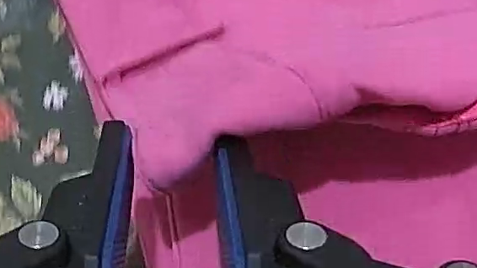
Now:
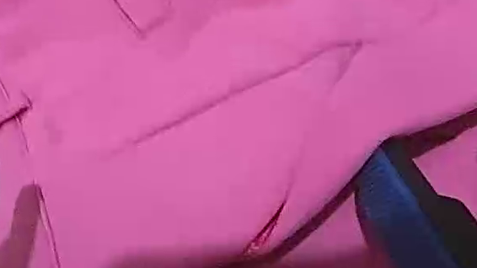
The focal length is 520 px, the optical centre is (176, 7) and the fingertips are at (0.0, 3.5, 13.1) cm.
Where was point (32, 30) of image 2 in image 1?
out of view
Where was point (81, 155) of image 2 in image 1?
[290, 79]
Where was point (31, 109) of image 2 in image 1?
[224, 35]
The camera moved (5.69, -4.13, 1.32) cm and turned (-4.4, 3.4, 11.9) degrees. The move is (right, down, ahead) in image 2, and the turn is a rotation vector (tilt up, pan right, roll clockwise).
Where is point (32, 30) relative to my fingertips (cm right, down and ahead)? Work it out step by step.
Same point in image 1: out of view, so can't triangulate
Estimated depth ≈ 19.8 cm
Right of the camera = (x - centre x) * depth / focal length = (32 - 176) * 19.8 / 520 = -5.5 cm
Down from the camera = (y - centre y) * depth / focal length = (30 - 7) * 19.8 / 520 = 0.9 cm
From the fingertips = (right, down, depth) - fingertips = (-5.5, 0.9, 19.8) - (0.0, 3.5, 13.1) = (-5.5, -2.6, 6.7) cm
If I closed now, would that point be between the fingertips? no
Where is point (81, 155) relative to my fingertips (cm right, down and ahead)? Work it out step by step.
Same point in image 1: (290, 79)
Lens distortion: small
With the camera's turn undone = (290, 79) rotated by (4.4, -3.4, -11.9) degrees = (266, 17)
Disparity in x = 266 - 81 = 185 px
Pixels from centre = 266 - 176 = 90 px
Depth = (focal length * move right - pixels from centre * move ahead) / disparity = (520 * 5.69 - 90 * 1.32) / 185 = (2958.8 - 118.8) / 185 = 2840 / 185 = 15.4 cm
Right of the camera ≈ -2.9 cm
Down from the camera ≈ 4.6 cm
From the fingertips = (right, down, depth) - fingertips = (-2.9, 4.6, 15.4) - (0.0, 3.5, 13.1) = (-2.9, 1.1, 2.3) cm
If I closed now, would that point be between the fingertips? no
